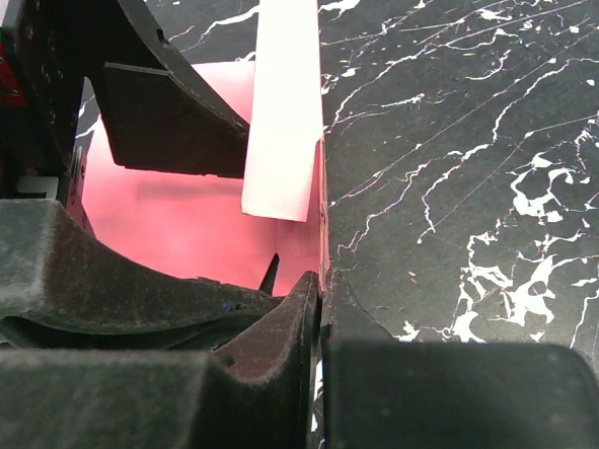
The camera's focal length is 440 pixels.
distance camera the spot at (248, 154)
Report lengths in inches. Format: JSON
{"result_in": 5.4}
Tell me how far into the scene the spot at (8, 250) sits, measured from the camera. Report lengths in inches. Format: JSON
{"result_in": 3.2}
How far away does the spot at (185, 30) sit from the point where this was shot? Report lengths in inches. Format: JSON
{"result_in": 12.0}
